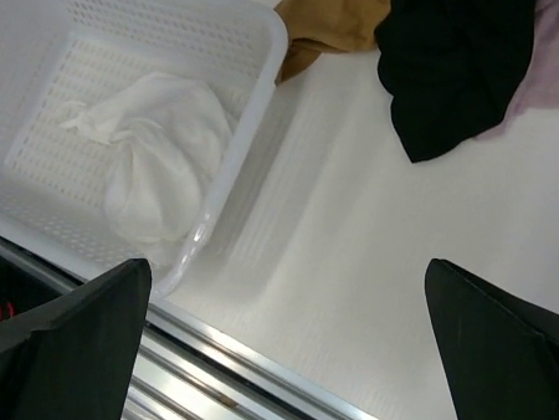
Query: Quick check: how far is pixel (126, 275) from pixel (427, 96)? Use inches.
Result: About 14.2 inches.
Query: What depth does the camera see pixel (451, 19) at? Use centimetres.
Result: Approximately 40.5 centimetres.
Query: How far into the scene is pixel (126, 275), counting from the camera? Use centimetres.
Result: Around 13.3 centimetres.
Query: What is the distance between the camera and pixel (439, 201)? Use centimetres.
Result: Somewhere near 44.0 centimetres.
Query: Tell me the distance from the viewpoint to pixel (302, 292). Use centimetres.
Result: It's about 45.5 centimetres away.
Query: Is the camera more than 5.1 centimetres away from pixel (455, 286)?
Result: Yes
